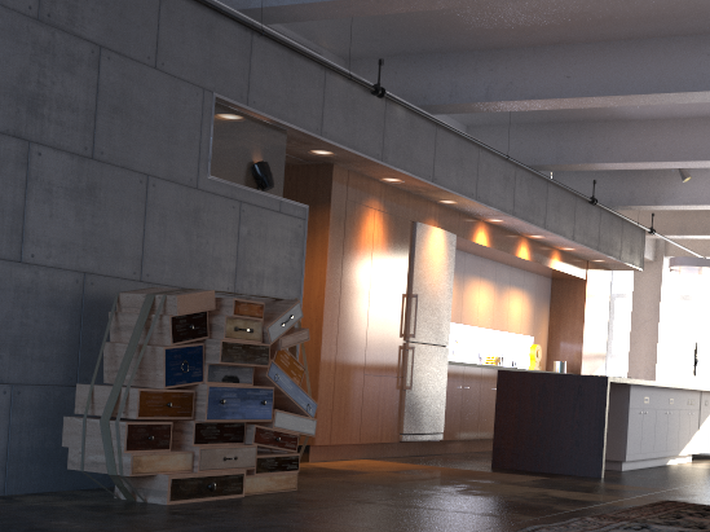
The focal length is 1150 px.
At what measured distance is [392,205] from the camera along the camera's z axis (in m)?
11.5

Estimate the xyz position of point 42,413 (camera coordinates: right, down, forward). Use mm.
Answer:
(-1835, 876, 6918)

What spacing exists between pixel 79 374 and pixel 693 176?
1076 cm

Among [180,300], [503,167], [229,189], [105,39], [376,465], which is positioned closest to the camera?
[180,300]

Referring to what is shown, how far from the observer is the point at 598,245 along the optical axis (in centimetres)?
1546

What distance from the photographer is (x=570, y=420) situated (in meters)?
10.7

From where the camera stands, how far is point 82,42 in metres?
7.22

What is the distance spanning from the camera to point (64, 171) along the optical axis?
279 inches

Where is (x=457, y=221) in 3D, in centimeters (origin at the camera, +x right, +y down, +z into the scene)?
(114, -49, 1280)

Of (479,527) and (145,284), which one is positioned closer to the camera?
(479,527)

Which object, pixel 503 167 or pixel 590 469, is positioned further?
pixel 503 167

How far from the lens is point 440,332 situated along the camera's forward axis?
12.3m

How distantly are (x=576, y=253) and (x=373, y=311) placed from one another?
5.43 m

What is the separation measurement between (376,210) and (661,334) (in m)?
11.8

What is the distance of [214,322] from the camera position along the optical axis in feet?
23.7

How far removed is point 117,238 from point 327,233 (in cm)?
330

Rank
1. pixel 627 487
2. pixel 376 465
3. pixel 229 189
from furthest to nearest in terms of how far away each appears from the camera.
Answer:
1. pixel 376 465
2. pixel 627 487
3. pixel 229 189

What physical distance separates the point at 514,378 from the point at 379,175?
2.34 meters

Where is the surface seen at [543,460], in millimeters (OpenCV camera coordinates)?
(1806, 1857, 10779)

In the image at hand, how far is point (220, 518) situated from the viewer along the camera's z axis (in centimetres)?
614

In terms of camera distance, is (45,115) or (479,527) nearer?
(479,527)

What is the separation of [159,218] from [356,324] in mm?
3494

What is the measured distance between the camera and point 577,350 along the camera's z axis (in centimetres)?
1648
